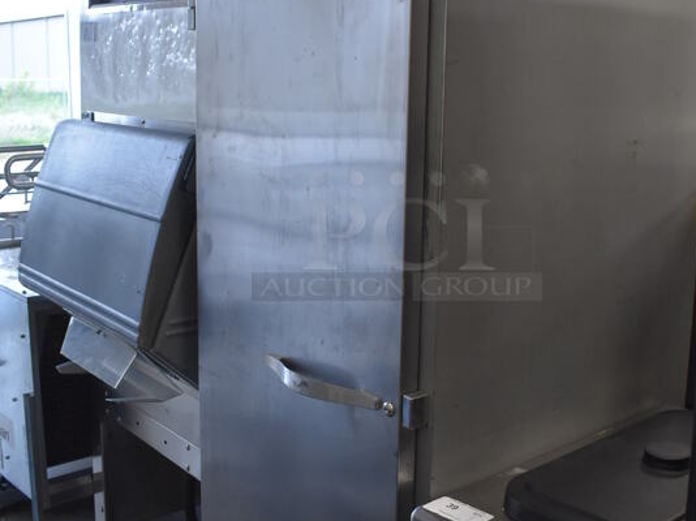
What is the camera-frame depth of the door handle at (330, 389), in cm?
160.7
